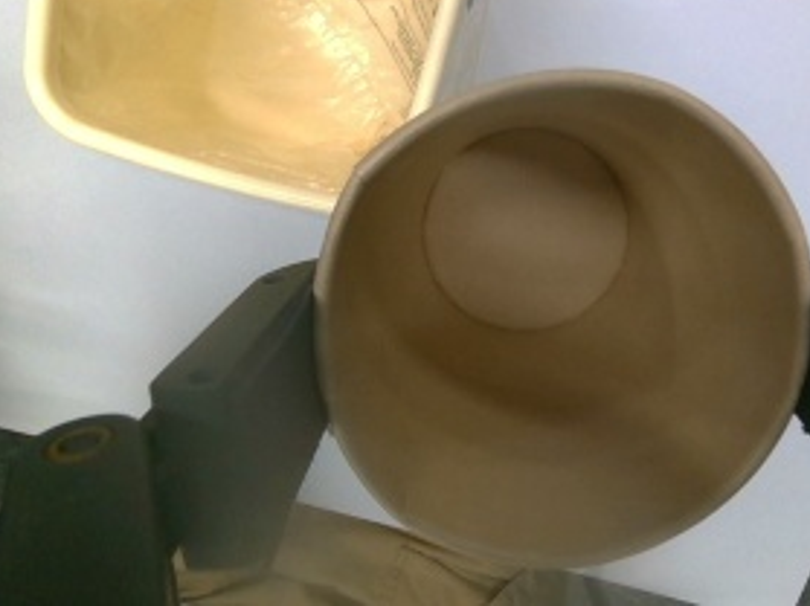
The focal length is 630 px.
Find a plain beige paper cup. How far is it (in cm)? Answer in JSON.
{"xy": [564, 282], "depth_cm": 17.4}
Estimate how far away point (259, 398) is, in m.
0.071
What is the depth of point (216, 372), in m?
0.067
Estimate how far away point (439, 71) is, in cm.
24.8
